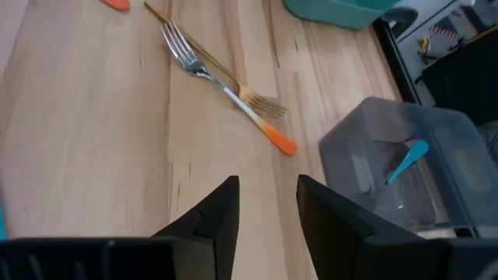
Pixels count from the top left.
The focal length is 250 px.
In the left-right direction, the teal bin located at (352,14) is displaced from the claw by 16.2 cm right.
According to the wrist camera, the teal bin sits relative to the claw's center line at 10.7 cm up.
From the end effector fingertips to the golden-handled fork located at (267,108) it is 21.0 cm.
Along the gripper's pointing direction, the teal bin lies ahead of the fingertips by 36.9 cm.
